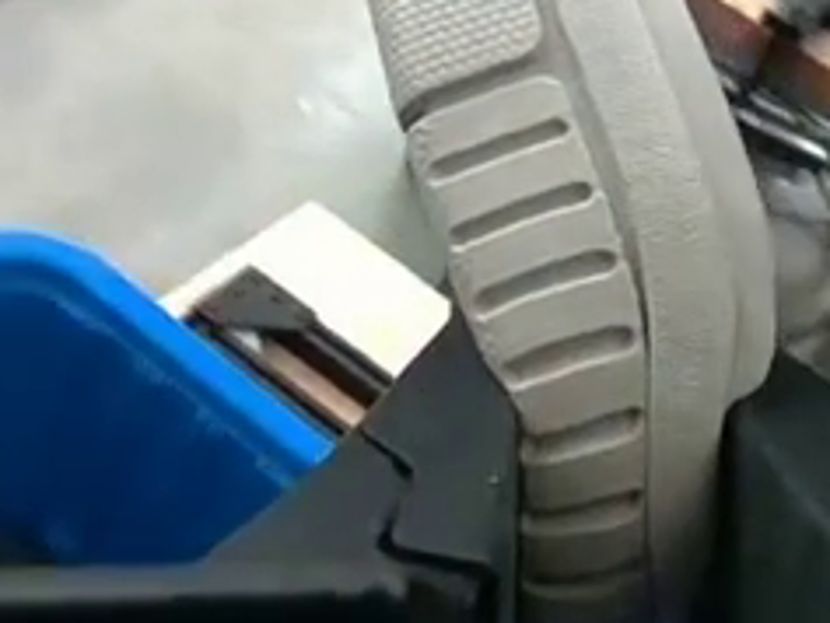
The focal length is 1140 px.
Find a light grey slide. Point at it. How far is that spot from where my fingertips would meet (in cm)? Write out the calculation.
Where the fingertips would meet: at (617, 354), depth ≈ 11.0 cm
Light grey slide: at (579, 159), depth ≈ 8.1 cm
Forward = object depth − fingertip depth = 8.1 − 11.0 = -2.9 cm
Right of the fingertips ≈ -0.5 cm
Down from the fingertips ≈ -1.9 cm
Total distance = √(forward² + right² + down²) = √((-2.9)² + (-0.5)² + (-1.9)²) = 3.5 cm
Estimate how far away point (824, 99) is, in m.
1.49
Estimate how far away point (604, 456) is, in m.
0.08
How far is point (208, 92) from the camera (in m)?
2.44
